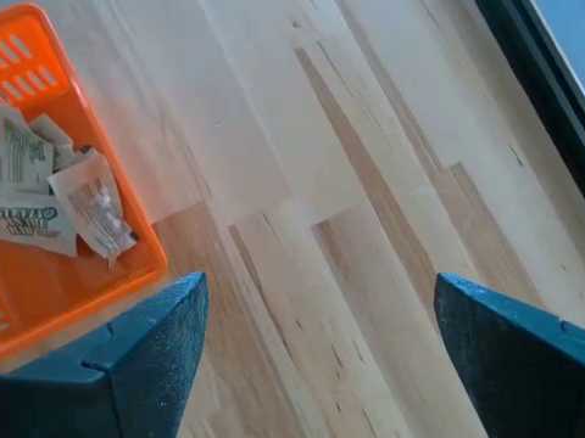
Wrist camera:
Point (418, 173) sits 26.7 cm from the camera.
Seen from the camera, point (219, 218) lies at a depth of 24.8 cm.
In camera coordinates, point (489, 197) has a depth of 26.9 cm.
